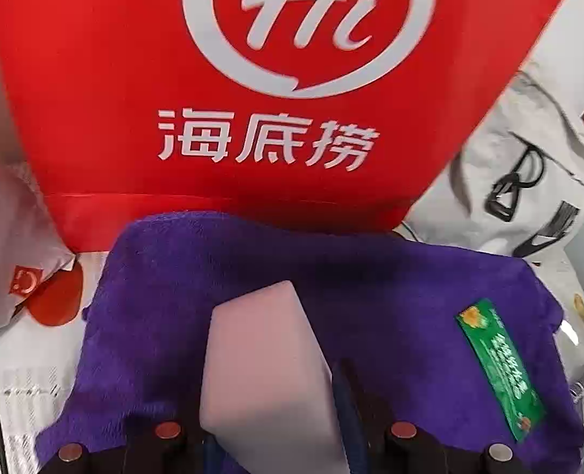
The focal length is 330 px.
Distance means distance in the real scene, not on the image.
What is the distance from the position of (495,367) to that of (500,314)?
55mm

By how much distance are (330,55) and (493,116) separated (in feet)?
0.508

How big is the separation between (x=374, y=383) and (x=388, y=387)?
1.0cm

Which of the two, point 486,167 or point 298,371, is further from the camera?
point 486,167

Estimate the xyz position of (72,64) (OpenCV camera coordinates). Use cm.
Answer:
(-7.5, -6.4, 8.6)

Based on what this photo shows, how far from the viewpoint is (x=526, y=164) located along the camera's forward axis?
0.673 ft

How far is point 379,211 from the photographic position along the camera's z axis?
20.1 centimetres

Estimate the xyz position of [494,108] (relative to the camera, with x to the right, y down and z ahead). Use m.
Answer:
(0.141, -0.096, 0.189)

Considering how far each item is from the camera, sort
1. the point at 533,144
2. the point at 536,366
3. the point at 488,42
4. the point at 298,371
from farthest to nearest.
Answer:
the point at 536,366 → the point at 533,144 → the point at 488,42 → the point at 298,371

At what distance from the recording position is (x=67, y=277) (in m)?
0.164

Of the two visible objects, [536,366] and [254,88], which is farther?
[536,366]

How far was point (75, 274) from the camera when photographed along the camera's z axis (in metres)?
0.166

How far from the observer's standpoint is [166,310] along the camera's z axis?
0.472 feet

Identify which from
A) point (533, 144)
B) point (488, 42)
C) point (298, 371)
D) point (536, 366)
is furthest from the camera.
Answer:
point (536, 366)

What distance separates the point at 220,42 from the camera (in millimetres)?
96

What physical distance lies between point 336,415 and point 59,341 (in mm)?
149

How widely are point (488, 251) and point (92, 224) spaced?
0.957 ft

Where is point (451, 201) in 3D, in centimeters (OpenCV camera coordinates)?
(12.1, -3.0, 23.0)

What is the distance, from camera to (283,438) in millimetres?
76

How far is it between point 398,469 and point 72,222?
184 millimetres

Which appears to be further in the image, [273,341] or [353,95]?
[353,95]

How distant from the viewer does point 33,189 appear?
156 millimetres

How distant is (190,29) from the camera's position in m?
0.089
